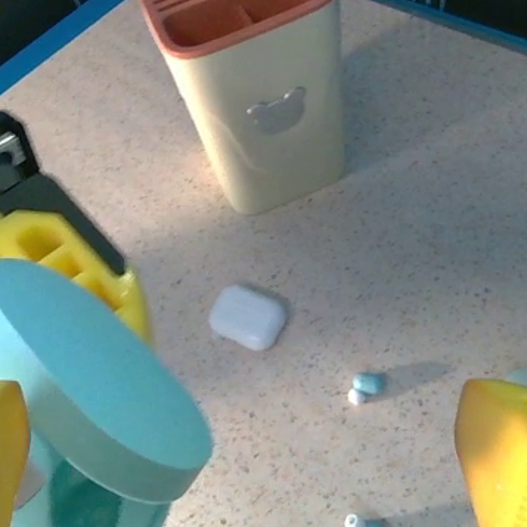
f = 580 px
Want the lid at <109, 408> farther from the image centre? Push it from which side, left or right? Answer in JSON.
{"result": "right"}

Is `depth(the knife block at <251, 49>) - depth(the lid)` negative or positive? Answer in JSON.
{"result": "positive"}

Which side should I shove the lid from, right or left, so it slides out of the frame across the more distant side edge? Answer in JSON.
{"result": "left"}

If the two were slid sideways, each keeping its distance from the camera, until they overlapped in the picture, which of the lid or the knife block at <251, 49> would be partly hidden? Answer in JSON.
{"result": "the knife block"}

If you rotated this photo by 180 degrees, would the knife block at <251, 49> be the lower of the two, compared with the lid? Answer in JSON.
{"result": "yes"}

